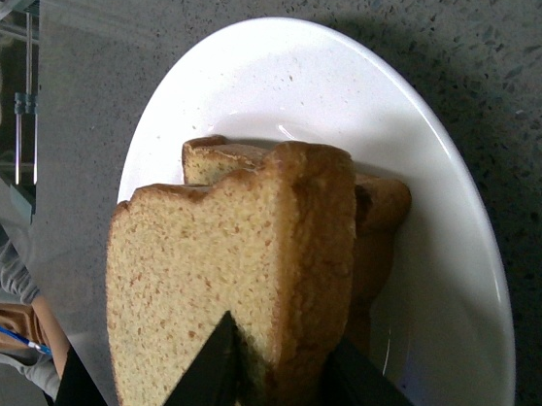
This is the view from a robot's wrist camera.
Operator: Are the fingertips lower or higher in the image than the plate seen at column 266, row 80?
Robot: lower
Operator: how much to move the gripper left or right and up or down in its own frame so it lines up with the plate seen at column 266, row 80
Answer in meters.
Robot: right 0.005 m, up 0.048 m
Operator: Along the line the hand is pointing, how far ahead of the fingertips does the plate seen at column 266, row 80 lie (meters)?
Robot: 0.077 m
